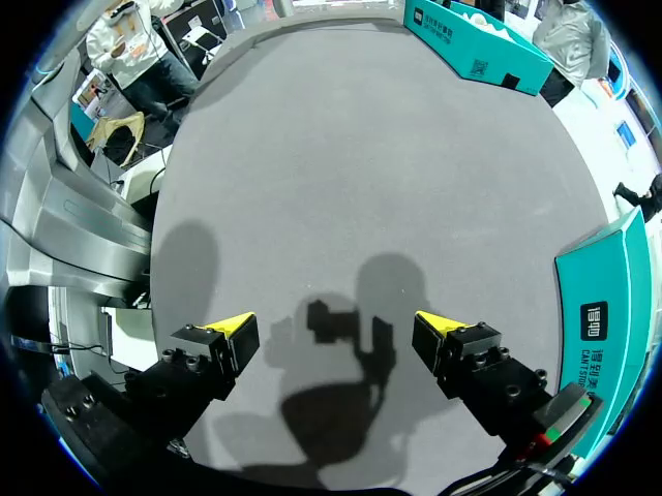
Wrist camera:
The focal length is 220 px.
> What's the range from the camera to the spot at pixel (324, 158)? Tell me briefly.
Around 10.8 inches.
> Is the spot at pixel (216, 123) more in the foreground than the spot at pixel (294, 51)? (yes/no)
Yes
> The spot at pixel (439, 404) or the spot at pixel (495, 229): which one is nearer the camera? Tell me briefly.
It's the spot at pixel (439, 404).
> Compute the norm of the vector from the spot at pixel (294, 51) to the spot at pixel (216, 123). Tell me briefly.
11.1 inches
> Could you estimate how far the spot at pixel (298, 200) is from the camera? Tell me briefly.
10.2 inches, roughly.
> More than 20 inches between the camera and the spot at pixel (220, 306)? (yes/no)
No
